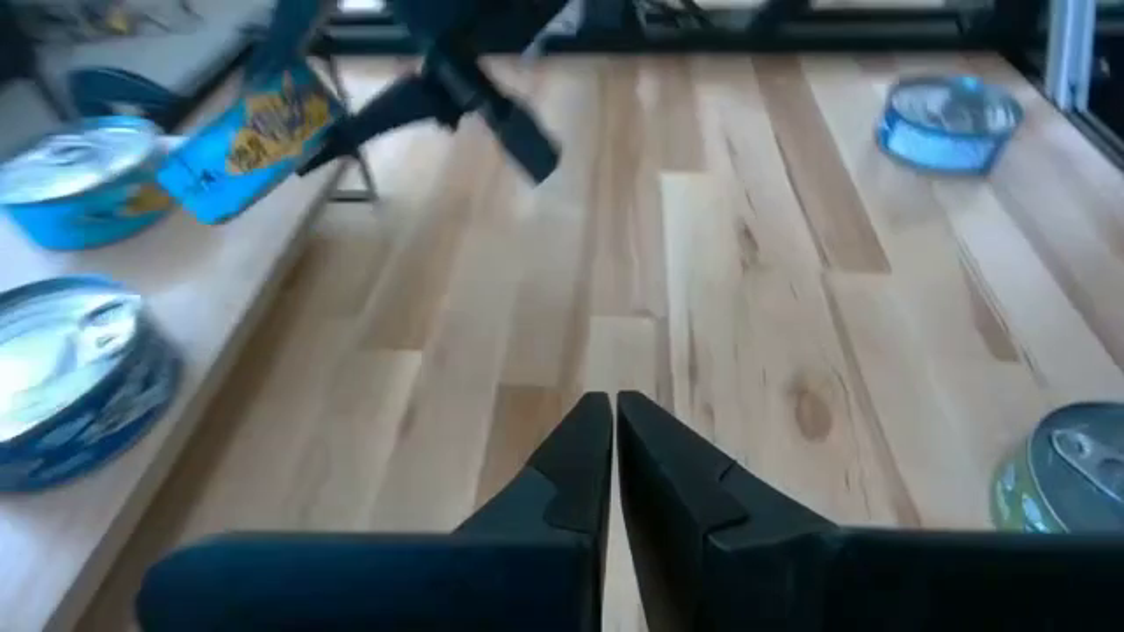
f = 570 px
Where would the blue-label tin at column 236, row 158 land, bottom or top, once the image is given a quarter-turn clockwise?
top

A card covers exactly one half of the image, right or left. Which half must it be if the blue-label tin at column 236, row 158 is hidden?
left

